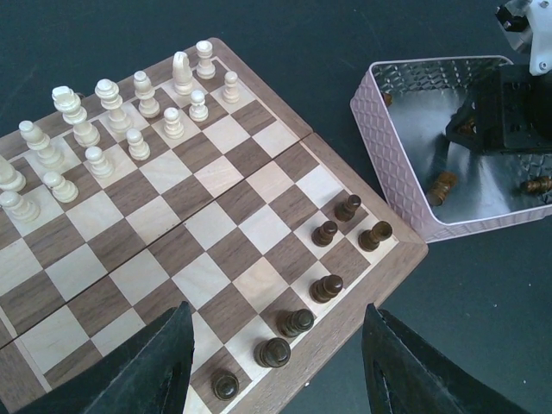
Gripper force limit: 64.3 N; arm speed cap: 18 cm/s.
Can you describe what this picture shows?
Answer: A wooden chessboard with pale pieces along one side and a few dark pieces on the other sits on a dark surface, next to a pale basket holding more dark pieces, with black gripper fingers at the bottom edge and another gripper over the basket.
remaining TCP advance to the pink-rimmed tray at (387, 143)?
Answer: about 228 millimeters
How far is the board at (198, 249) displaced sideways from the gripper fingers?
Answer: 60 millimeters to the left
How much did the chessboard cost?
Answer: The photo can't tell me what the chessboard cost.
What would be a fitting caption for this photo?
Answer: A chess set is partway through being set up, with a basket of leftover pieces beside the board.
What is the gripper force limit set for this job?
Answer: 64.3 N
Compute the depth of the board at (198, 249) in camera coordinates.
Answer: about 248 millimeters
